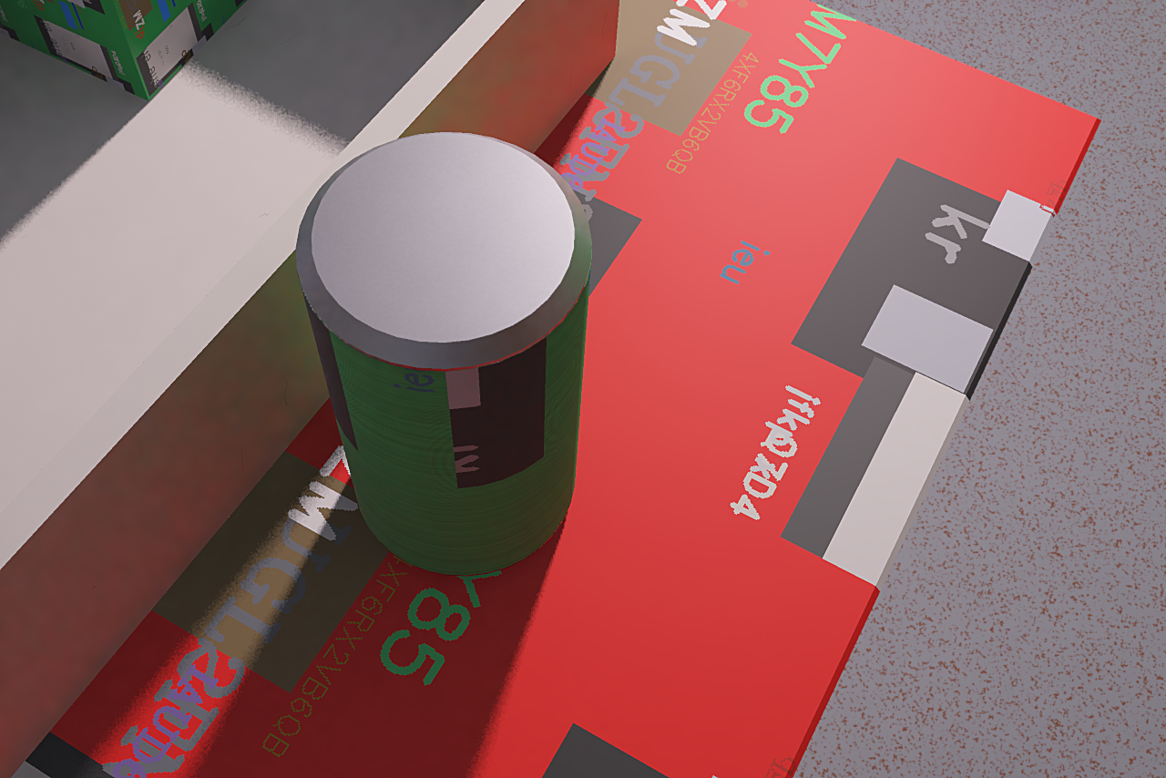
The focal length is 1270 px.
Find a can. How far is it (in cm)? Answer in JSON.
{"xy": [452, 342], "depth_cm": 26.6}
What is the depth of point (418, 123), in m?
0.363
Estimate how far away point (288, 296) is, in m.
0.344
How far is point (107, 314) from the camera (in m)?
0.408
